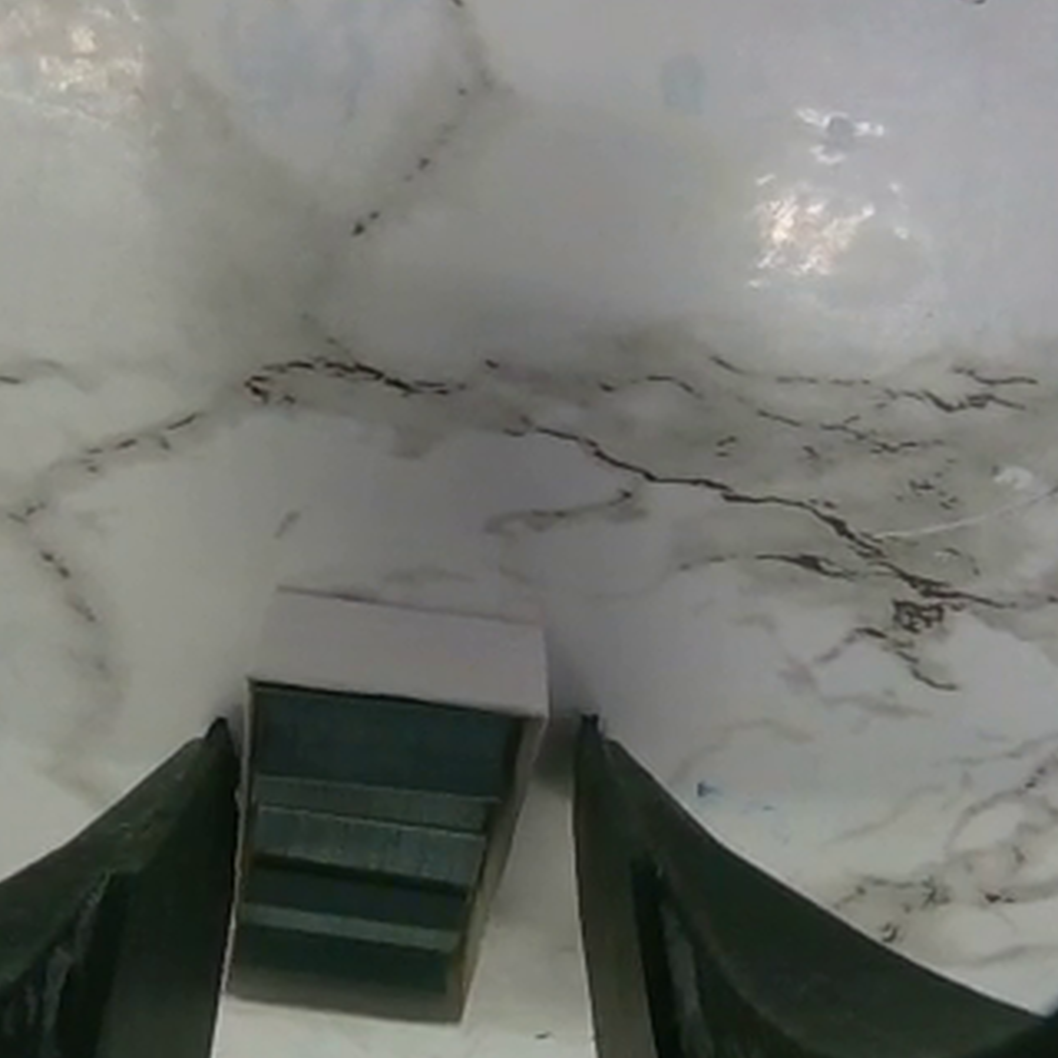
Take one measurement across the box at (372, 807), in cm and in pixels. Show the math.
Real span ≈ 2.9 cm
Edge pixels: (245, 790), (510, 826)
Apparent span = √((510 − 245)² + (826 − 790)²) = 267 px
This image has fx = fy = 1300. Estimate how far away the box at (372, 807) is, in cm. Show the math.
Depth = focal length × real span ÷ apparent span = 1300 × 2.9 ÷ 267 = 14.1 cm
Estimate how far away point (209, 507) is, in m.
0.13
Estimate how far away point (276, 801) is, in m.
0.14
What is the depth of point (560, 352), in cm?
11.9
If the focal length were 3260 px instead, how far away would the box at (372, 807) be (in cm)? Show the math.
Depth = focal length × real span ÷ apparent span = 3260 × 2.9 ÷ 267 = 35.4 cm
